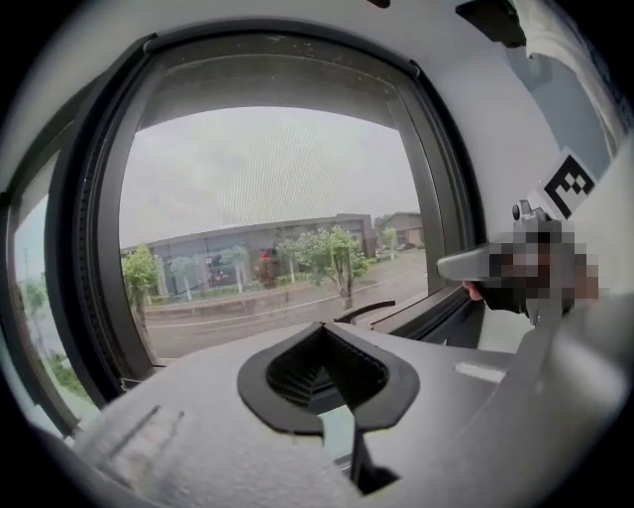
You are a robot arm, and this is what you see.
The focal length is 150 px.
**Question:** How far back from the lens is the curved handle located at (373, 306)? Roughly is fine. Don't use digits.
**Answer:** twenty-four centimetres

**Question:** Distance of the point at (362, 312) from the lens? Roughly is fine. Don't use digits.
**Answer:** twenty-three centimetres

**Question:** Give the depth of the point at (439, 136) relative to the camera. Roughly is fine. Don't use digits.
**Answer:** twenty-nine centimetres

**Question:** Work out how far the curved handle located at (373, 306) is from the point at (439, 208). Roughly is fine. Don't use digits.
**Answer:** thirty-two centimetres

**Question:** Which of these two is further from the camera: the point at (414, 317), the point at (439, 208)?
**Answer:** the point at (439, 208)

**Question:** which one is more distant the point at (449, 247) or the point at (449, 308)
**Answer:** the point at (449, 247)

